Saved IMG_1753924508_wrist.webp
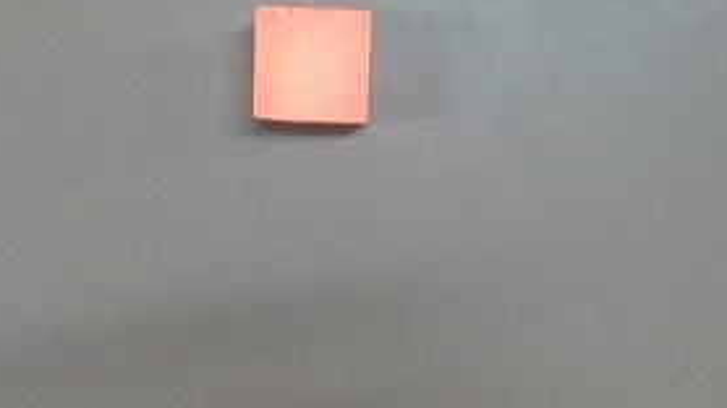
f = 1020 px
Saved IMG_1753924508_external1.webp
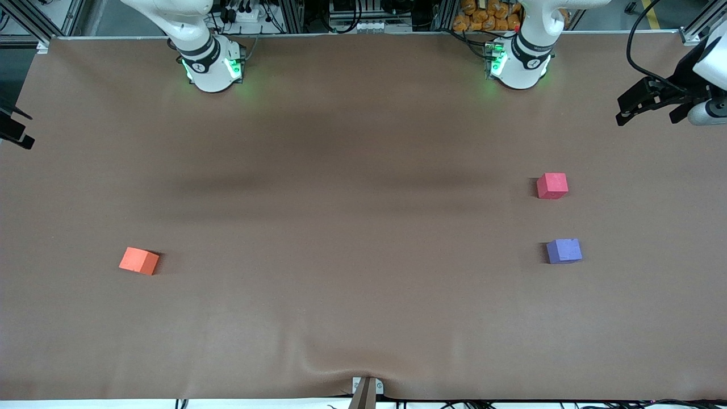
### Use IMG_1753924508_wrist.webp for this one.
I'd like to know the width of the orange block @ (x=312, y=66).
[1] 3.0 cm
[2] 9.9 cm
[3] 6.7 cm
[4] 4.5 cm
[3]

